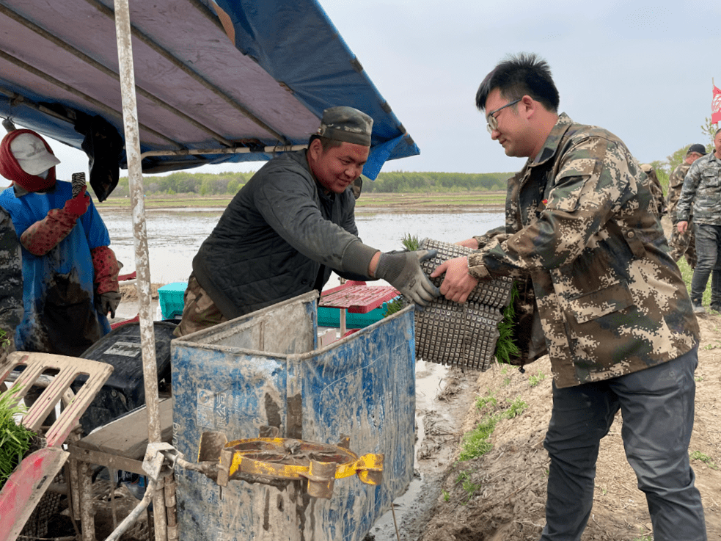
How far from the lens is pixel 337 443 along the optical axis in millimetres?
1731

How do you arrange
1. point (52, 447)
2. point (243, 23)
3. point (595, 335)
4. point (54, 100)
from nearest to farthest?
point (52, 447), point (595, 335), point (243, 23), point (54, 100)

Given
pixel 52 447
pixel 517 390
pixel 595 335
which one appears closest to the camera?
pixel 52 447

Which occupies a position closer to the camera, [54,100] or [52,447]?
[52,447]

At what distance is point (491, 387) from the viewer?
230 inches

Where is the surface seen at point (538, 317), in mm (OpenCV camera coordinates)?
(837, 220, 2508)

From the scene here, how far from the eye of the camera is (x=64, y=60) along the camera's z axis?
3102 mm

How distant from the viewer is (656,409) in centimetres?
203

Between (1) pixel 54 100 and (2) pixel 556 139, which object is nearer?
(2) pixel 556 139

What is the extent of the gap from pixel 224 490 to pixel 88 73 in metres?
2.75

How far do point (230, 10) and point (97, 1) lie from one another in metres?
0.63

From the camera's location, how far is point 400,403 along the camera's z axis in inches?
87.6

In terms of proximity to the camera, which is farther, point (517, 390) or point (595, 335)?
point (517, 390)

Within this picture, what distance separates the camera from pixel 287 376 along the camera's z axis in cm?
158

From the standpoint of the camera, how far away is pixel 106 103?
3803mm

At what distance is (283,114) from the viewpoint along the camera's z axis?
395cm

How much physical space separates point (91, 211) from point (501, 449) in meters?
3.43

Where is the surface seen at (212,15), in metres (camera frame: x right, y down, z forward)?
(-0.71, -1.22, 2.56)

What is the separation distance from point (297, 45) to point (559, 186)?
1594 mm

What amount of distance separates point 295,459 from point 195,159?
4.08 meters

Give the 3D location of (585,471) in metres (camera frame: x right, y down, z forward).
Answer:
(1.01, 0.90, 2.39)

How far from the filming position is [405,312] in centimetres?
221

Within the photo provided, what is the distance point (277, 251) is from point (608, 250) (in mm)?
1676
